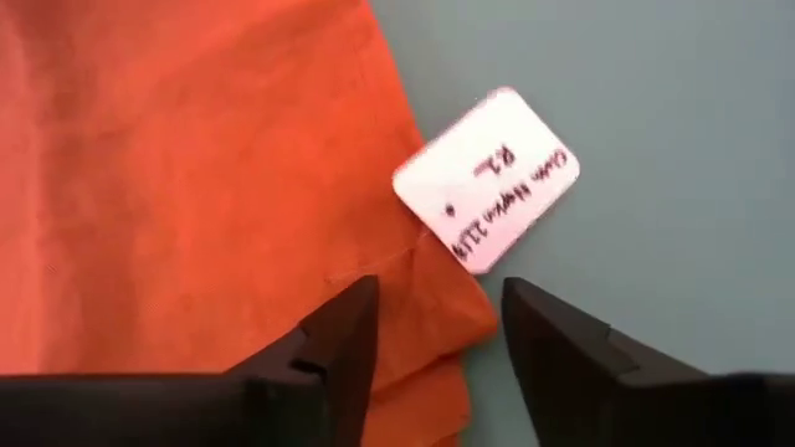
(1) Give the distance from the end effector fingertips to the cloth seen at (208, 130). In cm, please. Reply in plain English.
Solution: The cloth is located 9.0 centimeters from the end effector's fingertips.
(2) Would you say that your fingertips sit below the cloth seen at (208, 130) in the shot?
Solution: Yes.
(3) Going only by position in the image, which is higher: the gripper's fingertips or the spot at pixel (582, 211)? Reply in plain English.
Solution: In the image, the spot at pixel (582, 211) appears higher than the gripper's fingertips.
